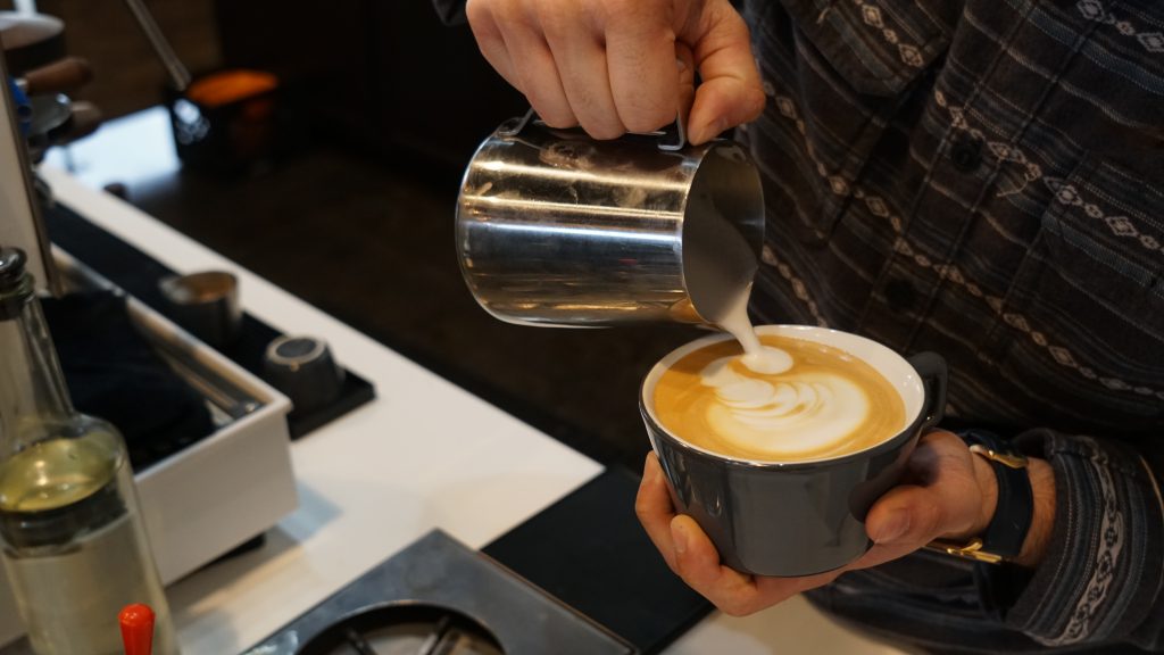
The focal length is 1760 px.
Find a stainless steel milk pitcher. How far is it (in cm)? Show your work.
Pixel: (608, 227)
Opposite edges: (456, 223), (762, 230)
Size in pixels = √((762 - 456)² + (230 - 223)²) = 306 px
Physical size ≈ 11.9 cm
Distance from the camera = focal length × physical size / size in pixels = 1760 × 11.9 / 306 = 68.4 cm
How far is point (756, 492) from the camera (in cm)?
64.6
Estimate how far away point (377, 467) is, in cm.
90.4
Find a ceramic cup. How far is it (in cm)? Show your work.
Pixel: (795, 491)
Opposite edges: (697, 521), (944, 398)
Size in pixels = √((944 - 697)² + (521 - 398)²) = 276 px
Physical size ≈ 10.3 cm
Distance from the camera = focal length × physical size / size in pixels = 1760 × 10.3 / 276 = 65.7 cm
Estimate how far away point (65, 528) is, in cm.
69.7
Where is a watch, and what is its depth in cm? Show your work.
Pixel: (1006, 505)
Opposite edges: (990, 563), (1005, 441)
Size in pixels = √((1005 - 990)² + (563 - 441)²) = 123 px
Physical size ≈ 5.1 cm
Distance from the camera = focal length × physical size / size in pixels = 1760 × 5.1 / 123 = 73.0 cm
